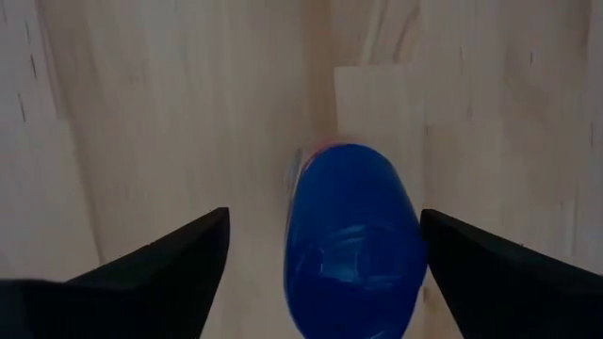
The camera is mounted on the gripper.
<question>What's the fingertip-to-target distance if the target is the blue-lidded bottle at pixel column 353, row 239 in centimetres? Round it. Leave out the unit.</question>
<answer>3</answer>
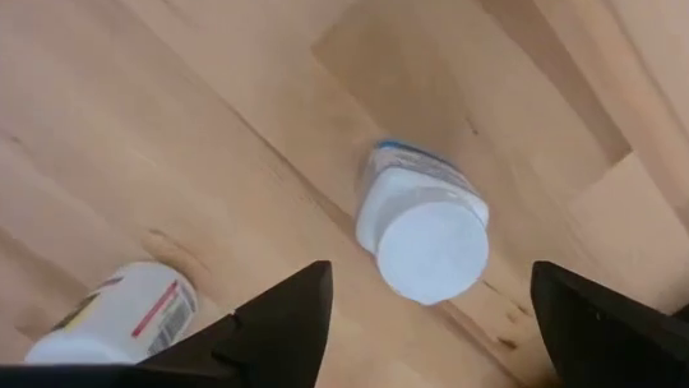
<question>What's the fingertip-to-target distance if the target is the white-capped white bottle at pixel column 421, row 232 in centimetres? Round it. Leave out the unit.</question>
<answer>3</answer>
